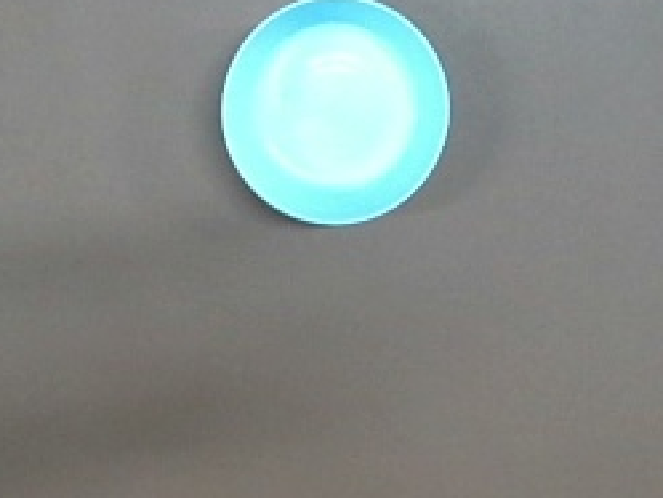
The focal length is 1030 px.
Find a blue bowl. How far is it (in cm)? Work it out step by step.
Position in the image: (336, 99)
Opposite edges: (222, 110), (448, 110)
Span in the image = 448 − 222 = 226 px
Physical span ≈ 12.3 cm
Distance from the camera = focal length × physical span ÷ span in the image = 1030 × 12.3 ÷ 226 = 56.1 cm
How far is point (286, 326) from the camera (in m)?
0.61
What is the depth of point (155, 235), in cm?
60.5
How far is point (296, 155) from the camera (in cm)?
58.3
